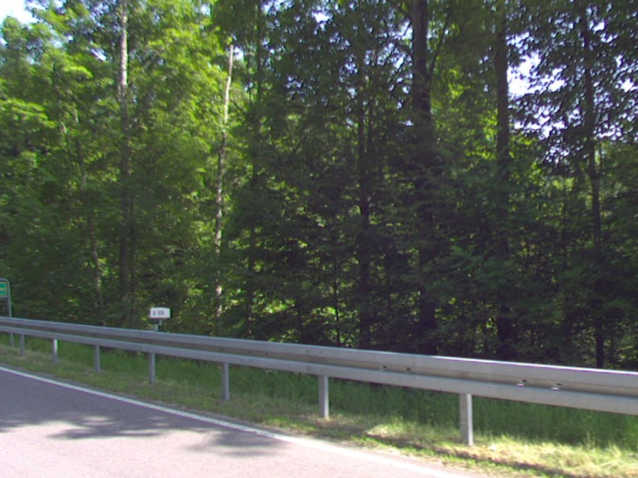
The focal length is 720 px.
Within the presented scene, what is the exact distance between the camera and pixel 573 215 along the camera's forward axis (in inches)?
411

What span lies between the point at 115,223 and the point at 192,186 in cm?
491

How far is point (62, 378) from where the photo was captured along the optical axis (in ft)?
39.2

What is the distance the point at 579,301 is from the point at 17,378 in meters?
8.99

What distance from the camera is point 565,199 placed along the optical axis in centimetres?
1102

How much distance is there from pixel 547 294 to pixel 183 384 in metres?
6.58

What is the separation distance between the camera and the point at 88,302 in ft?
97.1

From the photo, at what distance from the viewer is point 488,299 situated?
10.2 metres

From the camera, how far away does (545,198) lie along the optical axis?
9.81m

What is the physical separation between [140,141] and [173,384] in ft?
78.3

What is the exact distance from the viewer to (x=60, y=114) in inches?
1114

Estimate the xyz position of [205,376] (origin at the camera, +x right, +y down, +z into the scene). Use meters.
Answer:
(-2.08, 2.49, 13.74)

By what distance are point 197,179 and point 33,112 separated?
6306 mm

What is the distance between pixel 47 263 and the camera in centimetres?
2507

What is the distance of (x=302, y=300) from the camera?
14.6m

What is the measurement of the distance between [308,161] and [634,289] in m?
8.01

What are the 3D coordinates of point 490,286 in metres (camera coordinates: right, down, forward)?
(2.45, 0.66, 10.09)

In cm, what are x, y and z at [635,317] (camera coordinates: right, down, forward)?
(458, 110, 1001)
